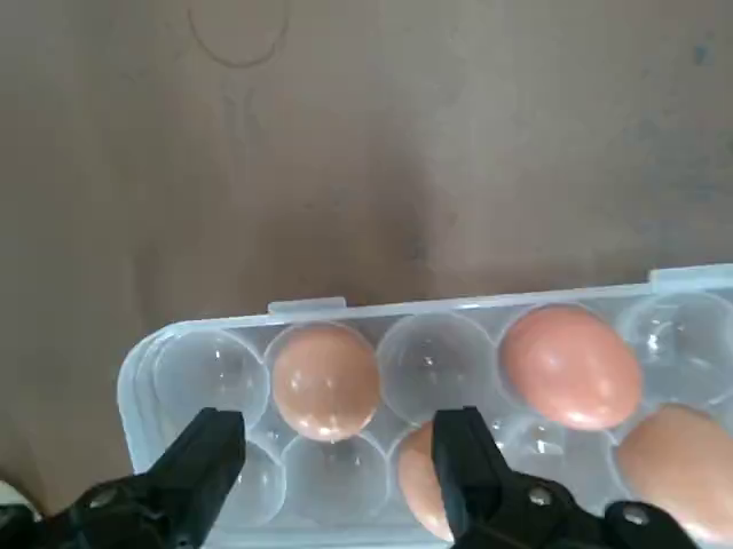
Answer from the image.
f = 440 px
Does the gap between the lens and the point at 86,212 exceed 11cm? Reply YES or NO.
YES
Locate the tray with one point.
188,349
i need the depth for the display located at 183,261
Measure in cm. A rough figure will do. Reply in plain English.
I can't answer that: there isn't a display in the photo.
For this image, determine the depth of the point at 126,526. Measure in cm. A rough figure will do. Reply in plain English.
I'd estimate 8cm.
